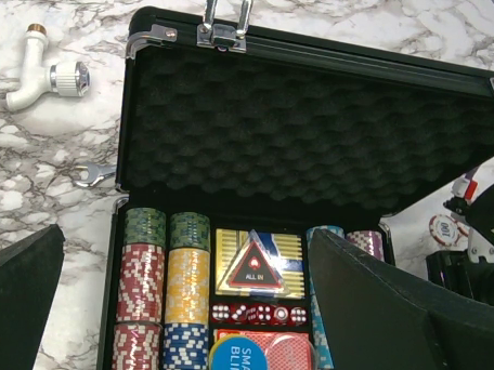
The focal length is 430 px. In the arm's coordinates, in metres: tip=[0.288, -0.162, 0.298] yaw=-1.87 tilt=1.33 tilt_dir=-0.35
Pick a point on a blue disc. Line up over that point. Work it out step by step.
Blue disc: pixel (239, 365)
Going straight down, the gripper lands at: (132, 328)
Gap right in the image: about 0.095 m
Gap up in the image: about -0.027 m
Image right, in the arm's axes = (cos(yaw), sin(yaw)) = (cos(-1.87), sin(-1.87)) = (-0.295, -0.956)
Image up, in the arm's axes = (-sin(yaw), cos(yaw)) = (0.956, -0.295)
Move = gap right * image right + gap up * image up = 0.095 * (-0.295, -0.956) + (-0.027) * (0.956, -0.295) = (-0.054, -0.083) m
Target = tip + move = (0.288, -0.162) + (-0.054, -0.083) = (0.234, -0.245) m
Length of the move = sqrt((-0.054)^2 + (-0.083)^2) = 0.099 m
Lined up already (within 0.02 m)? 0.099 >= 0.02, so no
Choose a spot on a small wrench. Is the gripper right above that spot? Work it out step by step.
Small wrench: pixel (98, 173)
Going straight down, the gripper lands at: (132, 328)
Gap right in the image: about -0.044 m
Gap up in the image: about 0.160 m
Image right, in the arm's axes = (cos(yaw), sin(yaw)) = (cos(-1.87), sin(-1.87)) = (-0.295, -0.956)
Image up, in the arm's axes = (-sin(yaw), cos(yaw)) = (0.956, -0.295)
Move = gap right * image right + gap up * image up = -0.044 * (-0.295, -0.956) + 0.160 * (0.956, -0.295) = (0.166, -0.005) m
Target = tip + move = (0.288, -0.162) + (0.166, -0.005) = (0.454, -0.167) m
Length of the move = sqrt(0.166^2 + (-0.005)^2) = 0.166 m
Lined up (within 0.02 m)? 0.166 >= 0.02, so no
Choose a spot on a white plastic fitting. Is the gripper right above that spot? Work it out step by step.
White plastic fitting: pixel (66, 78)
Going straight down, the gripper lands at: (132, 328)
Gap right in the image: about -0.088 m
Gap up in the image: about 0.252 m
Image right, in the arm's axes = (cos(yaw), sin(yaw)) = (cos(-1.87), sin(-1.87)) = (-0.295, -0.956)
Image up, in the arm's axes = (-sin(yaw), cos(yaw)) = (0.956, -0.295)
Move = gap right * image right + gap up * image up = -0.088 * (-0.295, -0.956) + 0.252 * (0.956, -0.295) = (0.267, 0.010) m
Target = tip + move = (0.288, -0.162) + (0.267, 0.010) = (0.555, -0.152) m
Length of the move = sqrt(0.267^2 + 0.010^2) = 0.267 m
Lined up (within 0.02 m)? 0.267 >= 0.02, so no
